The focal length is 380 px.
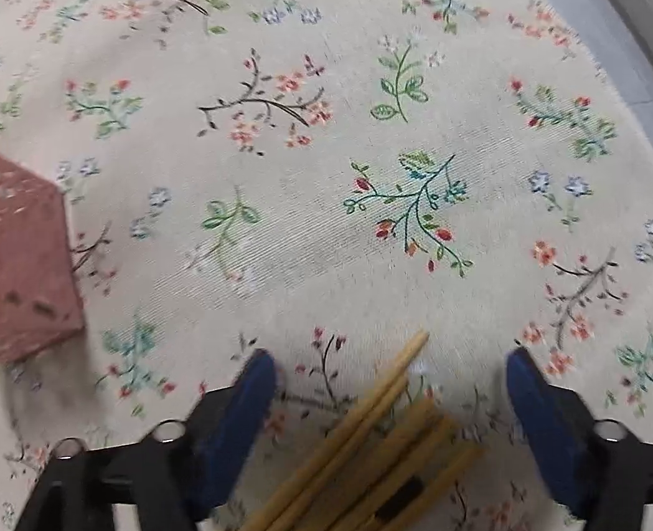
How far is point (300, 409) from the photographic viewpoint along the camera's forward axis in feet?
0.436

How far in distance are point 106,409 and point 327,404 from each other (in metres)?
0.097

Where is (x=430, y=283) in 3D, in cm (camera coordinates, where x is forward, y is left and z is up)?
(13.5, -3.7, -0.7)

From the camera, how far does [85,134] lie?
151mm

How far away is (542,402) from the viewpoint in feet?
0.275

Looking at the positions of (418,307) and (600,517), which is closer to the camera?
(600,517)

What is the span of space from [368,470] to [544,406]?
7.1 cm

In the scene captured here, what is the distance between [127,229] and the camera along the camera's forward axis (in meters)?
0.145

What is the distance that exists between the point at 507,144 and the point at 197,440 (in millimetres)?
149

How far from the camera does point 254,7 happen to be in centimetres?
15.2

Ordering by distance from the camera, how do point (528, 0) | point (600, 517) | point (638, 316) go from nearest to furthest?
point (600, 517) < point (638, 316) < point (528, 0)

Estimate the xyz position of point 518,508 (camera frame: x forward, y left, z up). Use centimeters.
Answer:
(12.4, -7.6, -10.5)

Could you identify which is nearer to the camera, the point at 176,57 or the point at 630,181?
the point at 630,181

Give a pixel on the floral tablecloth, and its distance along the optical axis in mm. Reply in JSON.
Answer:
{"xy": [331, 131], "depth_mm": 144}

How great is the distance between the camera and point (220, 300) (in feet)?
0.455

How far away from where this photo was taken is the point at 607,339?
0.127 metres

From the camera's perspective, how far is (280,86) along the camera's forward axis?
14.7 cm

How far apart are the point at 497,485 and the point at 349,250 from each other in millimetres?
112
